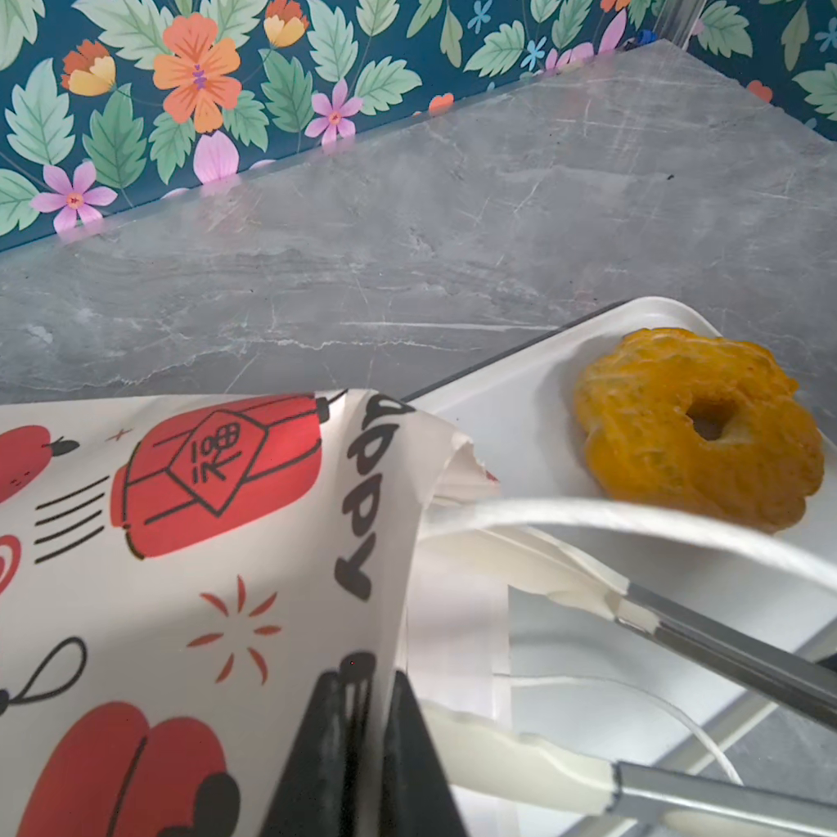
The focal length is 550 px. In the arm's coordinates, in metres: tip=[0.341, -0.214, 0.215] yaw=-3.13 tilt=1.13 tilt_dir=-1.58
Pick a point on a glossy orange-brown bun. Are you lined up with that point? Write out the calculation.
Glossy orange-brown bun: at (704, 440)
Spot straight below the gripper: (345, 794)
Error right in the picture: about 0.204 m
Error up in the picture: about 0.152 m
Picture right, in the arm's axes = (cos(yaw), sin(yaw)) = (cos(-3.13), sin(-3.13)) = (-1.000, -0.012)
Picture up, in the arm's axes = (-sin(yaw), cos(yaw)) = (0.012, -1.000)
Move = error right * picture right + error up * picture up = 0.204 * (-1.000, -0.012) + 0.152 * (0.012, -1.000) = (-0.202, -0.154) m
New position = tip + move = (0.341, -0.214) + (-0.202, -0.154) = (0.139, -0.368) m
Length of the move = sqrt((-0.202)^2 + (-0.154)^2) = 0.254 m
Lined up (within 0.02 m)? 0.254 >= 0.02, so no
